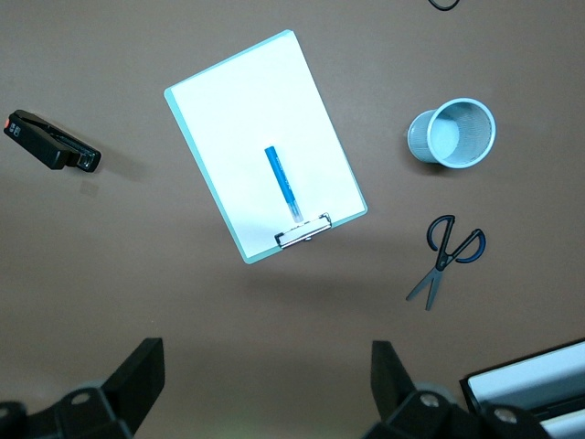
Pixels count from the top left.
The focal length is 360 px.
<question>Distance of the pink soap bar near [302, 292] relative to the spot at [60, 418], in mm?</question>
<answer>Can't see any pink soap bar.</answer>
